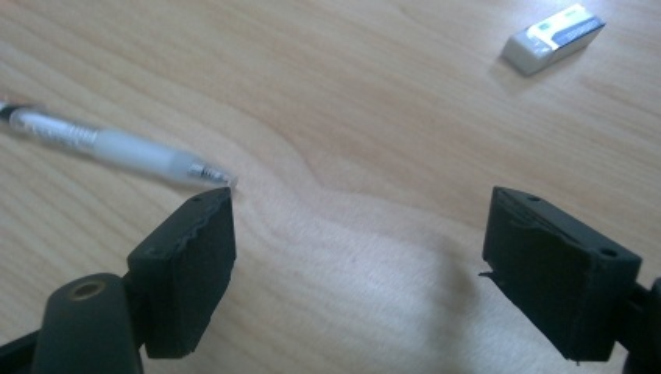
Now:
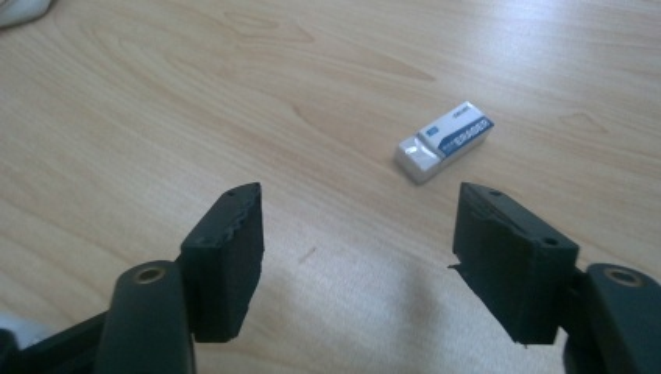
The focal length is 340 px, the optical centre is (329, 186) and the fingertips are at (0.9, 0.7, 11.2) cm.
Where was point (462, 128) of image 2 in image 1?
[573, 26]
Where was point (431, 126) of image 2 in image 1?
[543, 22]
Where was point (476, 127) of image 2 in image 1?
[587, 25]
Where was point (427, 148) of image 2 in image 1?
[540, 40]
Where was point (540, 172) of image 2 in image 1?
[646, 74]
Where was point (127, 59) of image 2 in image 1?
out of view
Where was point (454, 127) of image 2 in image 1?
[565, 24]
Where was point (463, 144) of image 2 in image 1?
[575, 39]
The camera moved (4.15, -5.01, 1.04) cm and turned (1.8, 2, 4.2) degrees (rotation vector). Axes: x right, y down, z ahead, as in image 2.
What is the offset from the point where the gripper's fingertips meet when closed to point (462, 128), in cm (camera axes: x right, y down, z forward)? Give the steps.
Same point in image 1: (573, 26)
Lens distortion: small
Without the rotation = (573, 26) rotated by (-1.8, -2, -4.2) degrees = (541, 26)
Parallax in y = 26 - 128 = -102 px
Pixels from centre = 26 - 186 = -160 px
Depth = (focal length × move down - pixels from centre × move ahead) / parallax = (340 × (-5.01) - (-160) × 1.04) / (-102) = (-1703.4 - (-166.4)) / (-102) = -1537 / (-102) = 15.1 cm
Right of the camera = (x - centre x) × depth / focal length = (462 - 329) × 15.1 / 340 = 5.9 cm
Down from the camera = (y - centre y) × depth / focal length = (128 - 186) × 15.1 / 340 = -2.6 cm
Offset = (right, down, depth) - fingertips = (5.9, -2.6, 15.1) - (0.9, 0.7, 11.2) = (5.0, -3.3, 3.9) cm
Between the fingers? no
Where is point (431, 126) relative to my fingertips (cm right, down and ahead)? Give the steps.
Same point in image 1: (543, 22)
Lens distortion: small
Without the rotation = (543, 22) rotated by (-1.8, -2, -4.2) degrees = (512, 24)
Parallax in y = 24 - 126 = -102 px
Pixels from centre = 24 - 186 = -162 px
Depth = (focal length × move down - pixels from centre × move ahead) / parallax = (340 × (-5.01) - (-162) × 1.04) / (-102) = (-1703.4 - (-168.48)) / (-102) = -1534.92 / (-102) = 15.0 cm
Right of the camera = (x - centre x) × depth / focal length = (431 - 329) × 15.0 / 340 = 4.5 cm
Down from the camera = (y - centre y) × depth / focal length = (126 - 186) × 15.0 / 340 = -2.6 cm
Offset = (right, down, depth) - fingertips = (4.5, -2.6, 15.0) - (0.9, 0.7, 11.2) = (3.6, -3.3, 3.8) cm
Between the fingers? no
